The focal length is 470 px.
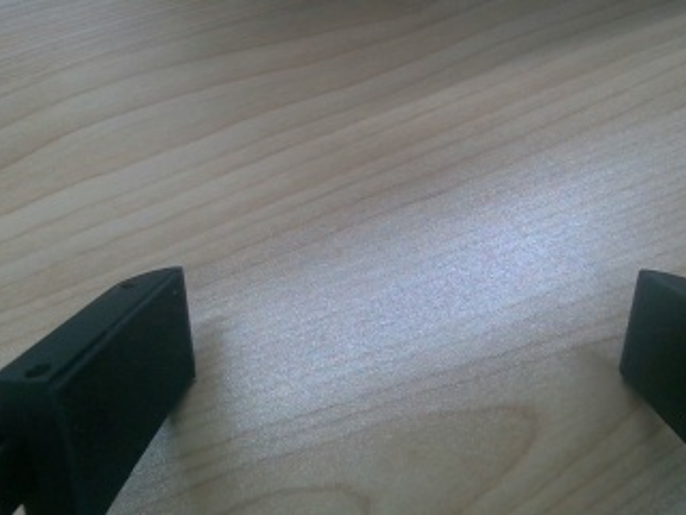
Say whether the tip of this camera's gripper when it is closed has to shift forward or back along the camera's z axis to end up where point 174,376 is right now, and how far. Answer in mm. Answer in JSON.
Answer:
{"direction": "back", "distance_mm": 23}

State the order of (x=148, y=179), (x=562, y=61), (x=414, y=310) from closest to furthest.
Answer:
(x=414, y=310) → (x=148, y=179) → (x=562, y=61)

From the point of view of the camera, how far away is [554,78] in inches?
6.80

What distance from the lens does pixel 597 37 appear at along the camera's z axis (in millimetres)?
183

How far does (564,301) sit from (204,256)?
10.7cm

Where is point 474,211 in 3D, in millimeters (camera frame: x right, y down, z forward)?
(42, -15, 146)

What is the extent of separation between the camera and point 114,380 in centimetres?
7.1

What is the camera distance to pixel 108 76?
7.11 inches

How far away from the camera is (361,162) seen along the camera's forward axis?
0.157m

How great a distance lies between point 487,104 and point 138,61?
0.442 ft

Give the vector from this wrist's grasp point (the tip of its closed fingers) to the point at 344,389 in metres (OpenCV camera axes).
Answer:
(-0.015, 0.027, 0.010)

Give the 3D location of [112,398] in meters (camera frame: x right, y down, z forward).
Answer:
(-0.034, 0.021, 0.070)

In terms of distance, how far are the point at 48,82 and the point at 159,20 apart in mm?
50

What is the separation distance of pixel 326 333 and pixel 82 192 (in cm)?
9.4

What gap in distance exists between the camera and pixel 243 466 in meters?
0.115

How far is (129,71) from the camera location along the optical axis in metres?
0.181

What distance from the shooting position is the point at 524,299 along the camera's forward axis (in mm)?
132

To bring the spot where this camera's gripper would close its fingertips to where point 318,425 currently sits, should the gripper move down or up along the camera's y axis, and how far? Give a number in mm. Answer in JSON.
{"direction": "down", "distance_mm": 35}

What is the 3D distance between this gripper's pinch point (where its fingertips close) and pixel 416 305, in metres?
0.021

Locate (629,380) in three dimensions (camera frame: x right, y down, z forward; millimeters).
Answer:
(72, 31, 113)

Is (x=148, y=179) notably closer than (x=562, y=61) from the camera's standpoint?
Yes

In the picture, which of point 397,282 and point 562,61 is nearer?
point 397,282

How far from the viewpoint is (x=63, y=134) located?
0.167 metres

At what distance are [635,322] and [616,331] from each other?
0.131 ft

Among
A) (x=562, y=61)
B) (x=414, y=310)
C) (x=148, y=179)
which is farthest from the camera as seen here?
(x=562, y=61)

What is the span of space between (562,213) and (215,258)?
10.9 centimetres

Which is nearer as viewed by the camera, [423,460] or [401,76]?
[423,460]
